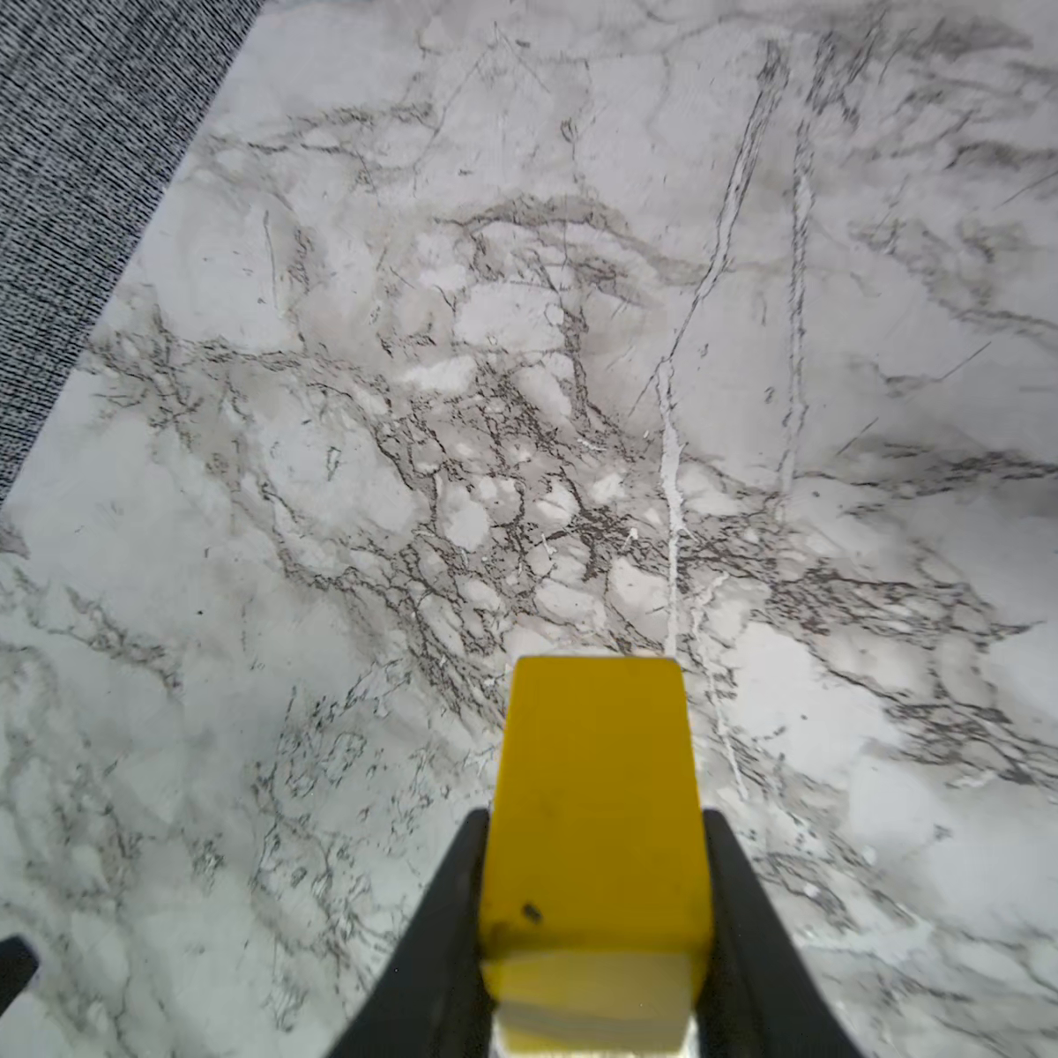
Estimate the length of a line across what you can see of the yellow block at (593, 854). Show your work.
Actual size: about 3.1 cm
Endpoints: (484, 855), (705, 853)
Size in the image = sqrt((705 - 484)^2 + (855 - 853)^2) = 221 px
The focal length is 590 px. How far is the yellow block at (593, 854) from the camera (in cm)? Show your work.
Distance from the camera = focal length * actual size / size in the image = 590 * 3.1 / 221 = 8.3 cm
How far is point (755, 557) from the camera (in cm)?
23.8
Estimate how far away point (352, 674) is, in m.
0.276
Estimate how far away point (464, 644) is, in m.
0.264
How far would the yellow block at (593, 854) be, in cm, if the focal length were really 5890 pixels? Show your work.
Distance from the camera = focal length * actual size / size in the image = 5890 * 3.1 / 221 = 82.6 cm
